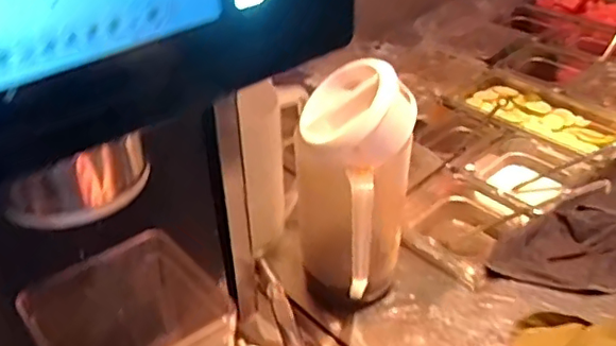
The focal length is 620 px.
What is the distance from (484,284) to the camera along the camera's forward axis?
79.2 centimetres

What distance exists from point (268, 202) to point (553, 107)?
56.6 cm

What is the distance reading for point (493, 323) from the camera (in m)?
0.745

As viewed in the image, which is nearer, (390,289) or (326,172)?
(326,172)

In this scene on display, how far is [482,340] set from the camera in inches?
29.04

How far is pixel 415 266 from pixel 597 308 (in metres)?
0.225

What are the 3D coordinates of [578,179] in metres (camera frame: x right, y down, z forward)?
(0.417, 0.011, 0.962)

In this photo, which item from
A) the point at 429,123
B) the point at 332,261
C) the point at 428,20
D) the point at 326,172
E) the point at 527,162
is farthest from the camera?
the point at 428,20

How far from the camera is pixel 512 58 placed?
1242 millimetres

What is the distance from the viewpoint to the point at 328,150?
63.8 centimetres

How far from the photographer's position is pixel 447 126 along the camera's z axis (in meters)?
1.127

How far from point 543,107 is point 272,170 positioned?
0.550 metres

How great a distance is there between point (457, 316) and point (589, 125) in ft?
1.653

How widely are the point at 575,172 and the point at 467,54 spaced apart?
37.3 centimetres

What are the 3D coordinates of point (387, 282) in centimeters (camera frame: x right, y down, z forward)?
(10.0, 13.9, 78.9)

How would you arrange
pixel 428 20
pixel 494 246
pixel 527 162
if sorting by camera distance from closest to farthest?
pixel 494 246 → pixel 527 162 → pixel 428 20

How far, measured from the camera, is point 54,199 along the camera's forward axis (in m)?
0.430

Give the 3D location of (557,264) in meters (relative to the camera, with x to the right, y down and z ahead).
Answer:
(0.321, 0.118, 0.804)

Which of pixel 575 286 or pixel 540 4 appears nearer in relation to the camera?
pixel 575 286

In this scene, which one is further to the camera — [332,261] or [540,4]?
[540,4]

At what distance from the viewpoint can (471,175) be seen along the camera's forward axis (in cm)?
95.2

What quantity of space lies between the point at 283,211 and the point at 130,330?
1.014 ft

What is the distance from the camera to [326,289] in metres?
0.788
